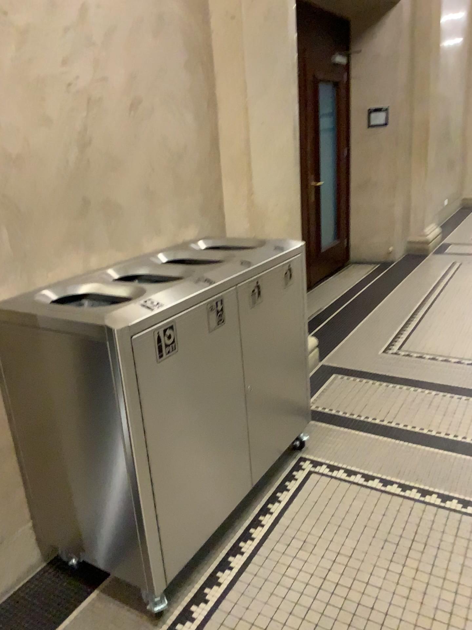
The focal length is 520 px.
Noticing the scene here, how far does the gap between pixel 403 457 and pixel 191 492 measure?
112cm

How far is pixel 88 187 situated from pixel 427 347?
2.54m

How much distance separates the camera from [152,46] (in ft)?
7.20

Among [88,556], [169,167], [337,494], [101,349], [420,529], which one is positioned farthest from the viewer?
[169,167]

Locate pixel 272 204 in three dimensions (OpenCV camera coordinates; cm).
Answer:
(20, -61, 291)

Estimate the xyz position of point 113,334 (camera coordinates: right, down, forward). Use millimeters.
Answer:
(-326, 57, 1377)

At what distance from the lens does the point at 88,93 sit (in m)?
1.93

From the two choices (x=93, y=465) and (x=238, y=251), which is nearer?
(x=93, y=465)

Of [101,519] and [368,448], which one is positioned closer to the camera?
[101,519]

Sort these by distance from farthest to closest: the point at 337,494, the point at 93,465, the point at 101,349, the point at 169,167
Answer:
the point at 169,167, the point at 337,494, the point at 93,465, the point at 101,349

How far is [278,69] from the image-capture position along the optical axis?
283 cm

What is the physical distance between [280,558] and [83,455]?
32.3 inches

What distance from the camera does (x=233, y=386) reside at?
191 centimetres

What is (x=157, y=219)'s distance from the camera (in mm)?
2338

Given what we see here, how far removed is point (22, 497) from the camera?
1851mm

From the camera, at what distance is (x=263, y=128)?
2.74 meters

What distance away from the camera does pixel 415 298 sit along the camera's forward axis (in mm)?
4645

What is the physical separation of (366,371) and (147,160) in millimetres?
1887

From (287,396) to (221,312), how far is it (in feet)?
2.25

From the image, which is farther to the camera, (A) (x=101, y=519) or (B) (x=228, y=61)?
(B) (x=228, y=61)

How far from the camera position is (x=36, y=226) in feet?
5.87

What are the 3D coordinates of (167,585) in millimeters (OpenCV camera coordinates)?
(-238, 927, 1781)

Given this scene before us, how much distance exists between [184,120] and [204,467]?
1563 mm
